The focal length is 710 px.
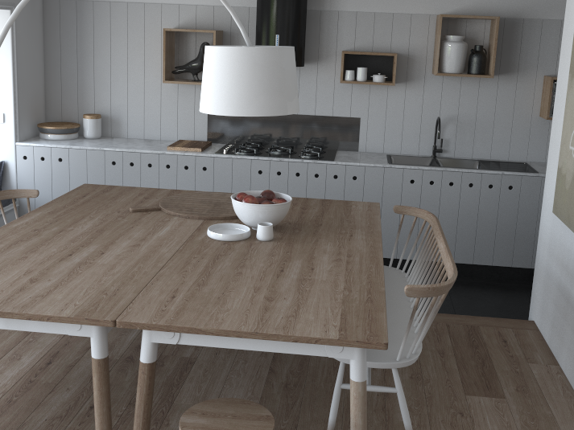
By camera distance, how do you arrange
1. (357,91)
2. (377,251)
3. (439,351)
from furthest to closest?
1. (357,91)
2. (439,351)
3. (377,251)

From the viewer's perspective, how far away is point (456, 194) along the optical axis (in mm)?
5616

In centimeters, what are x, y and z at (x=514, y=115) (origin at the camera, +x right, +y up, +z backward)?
(193, 85, -597)

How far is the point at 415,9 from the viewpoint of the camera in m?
5.85

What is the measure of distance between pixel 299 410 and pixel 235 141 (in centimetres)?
333

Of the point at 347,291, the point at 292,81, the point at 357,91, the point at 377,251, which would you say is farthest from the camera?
the point at 357,91

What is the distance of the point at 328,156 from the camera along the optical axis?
5865mm

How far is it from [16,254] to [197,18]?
3513 mm

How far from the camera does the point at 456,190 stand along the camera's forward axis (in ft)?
18.4

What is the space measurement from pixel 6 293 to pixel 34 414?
873mm

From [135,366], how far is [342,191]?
2499mm

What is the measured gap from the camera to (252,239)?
3.47 metres

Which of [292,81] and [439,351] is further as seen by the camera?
[439,351]

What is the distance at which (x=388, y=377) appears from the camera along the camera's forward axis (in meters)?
3.76

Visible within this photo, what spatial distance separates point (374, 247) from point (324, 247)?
244mm

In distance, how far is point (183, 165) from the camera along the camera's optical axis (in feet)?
19.1

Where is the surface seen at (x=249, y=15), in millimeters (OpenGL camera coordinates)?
(-322, 1708, -6012)

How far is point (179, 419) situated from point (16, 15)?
1.89 m

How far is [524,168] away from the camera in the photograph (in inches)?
225

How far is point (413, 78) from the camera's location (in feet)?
19.6

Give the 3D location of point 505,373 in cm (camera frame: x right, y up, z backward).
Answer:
(118, -85, -386)

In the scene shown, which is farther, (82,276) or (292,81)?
(292,81)

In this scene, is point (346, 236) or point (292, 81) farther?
point (346, 236)
